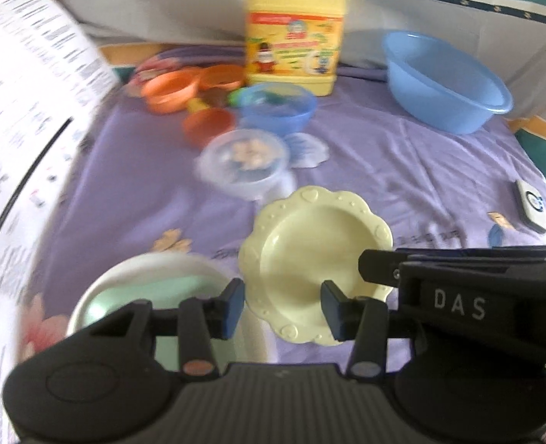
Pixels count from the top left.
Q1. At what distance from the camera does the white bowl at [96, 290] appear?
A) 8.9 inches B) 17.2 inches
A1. A

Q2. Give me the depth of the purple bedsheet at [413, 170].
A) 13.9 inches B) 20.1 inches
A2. A

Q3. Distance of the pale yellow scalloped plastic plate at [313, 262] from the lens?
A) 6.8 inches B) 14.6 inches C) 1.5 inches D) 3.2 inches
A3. A

